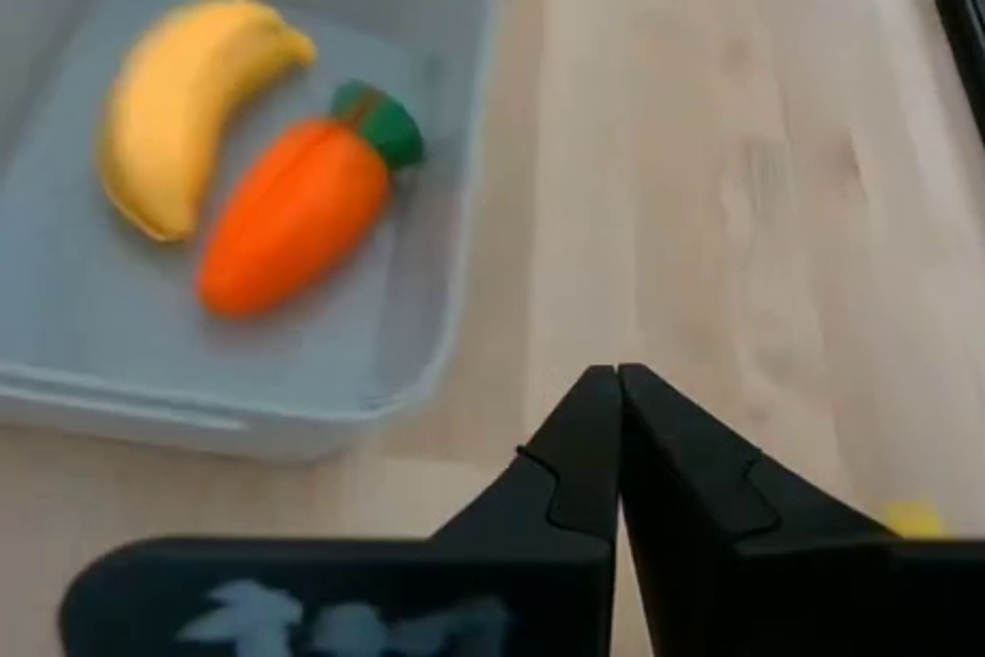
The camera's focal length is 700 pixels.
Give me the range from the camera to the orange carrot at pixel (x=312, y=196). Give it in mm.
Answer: 210 millimetres.
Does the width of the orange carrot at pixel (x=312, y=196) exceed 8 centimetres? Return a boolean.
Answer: False
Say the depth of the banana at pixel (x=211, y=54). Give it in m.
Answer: 0.225 metres.
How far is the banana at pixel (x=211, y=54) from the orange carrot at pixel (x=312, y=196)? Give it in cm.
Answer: 6.2 centimetres.
